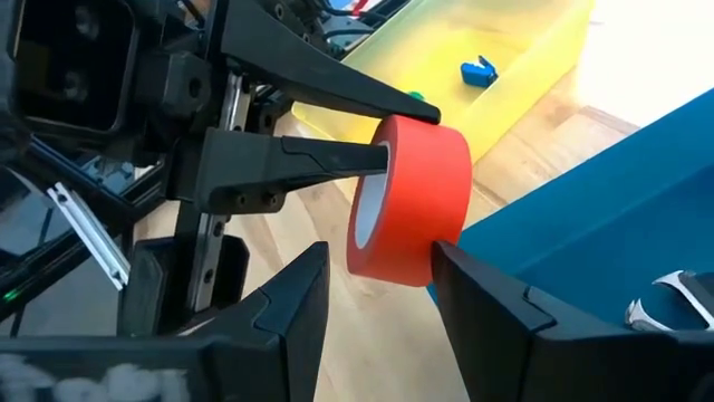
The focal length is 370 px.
**What left/right and up/down correction puts the roll @ <409, 203> dead ahead of the jaws? Give it in metres. Number only. Use signs: + is right and down.**
(0.005, -0.017)

